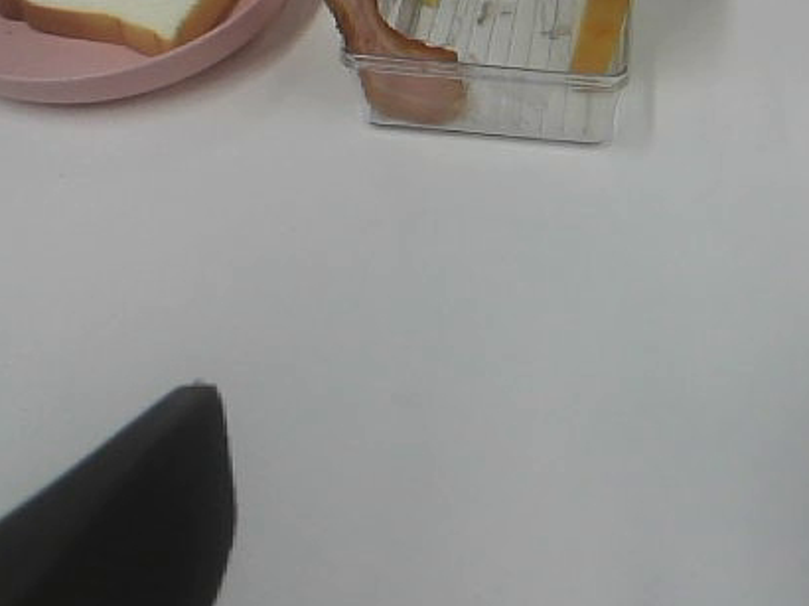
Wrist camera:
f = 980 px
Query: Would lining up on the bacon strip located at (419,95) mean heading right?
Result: no
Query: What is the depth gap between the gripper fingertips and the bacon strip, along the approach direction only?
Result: 0.344 metres
